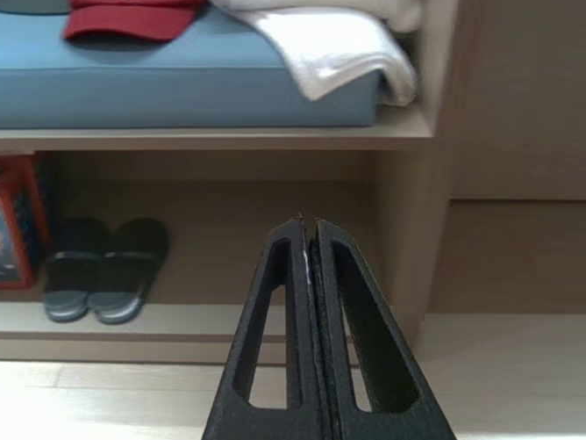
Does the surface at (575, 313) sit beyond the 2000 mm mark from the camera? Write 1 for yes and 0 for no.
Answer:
0
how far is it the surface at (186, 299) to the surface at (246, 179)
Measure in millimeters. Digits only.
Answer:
412
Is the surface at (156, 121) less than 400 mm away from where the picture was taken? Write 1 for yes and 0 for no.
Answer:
0
